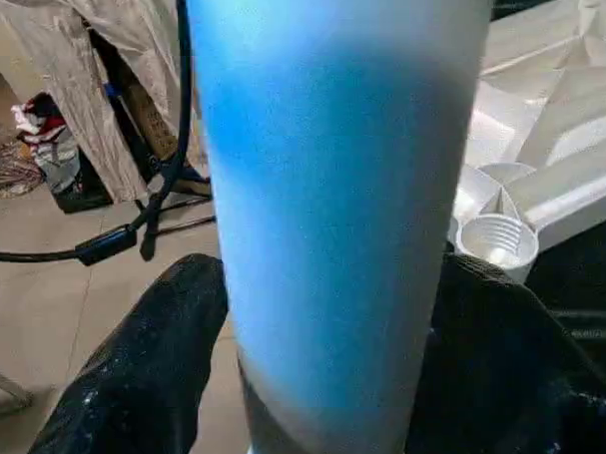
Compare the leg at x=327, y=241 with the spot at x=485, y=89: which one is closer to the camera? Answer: the leg at x=327, y=241
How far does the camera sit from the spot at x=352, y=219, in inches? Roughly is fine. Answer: 2 inches
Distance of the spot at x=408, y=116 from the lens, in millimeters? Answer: 49 millimeters
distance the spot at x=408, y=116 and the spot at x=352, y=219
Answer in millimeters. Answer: 15 millimeters
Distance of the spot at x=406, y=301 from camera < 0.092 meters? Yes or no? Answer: yes
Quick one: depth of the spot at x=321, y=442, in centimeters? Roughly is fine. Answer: 8 centimeters
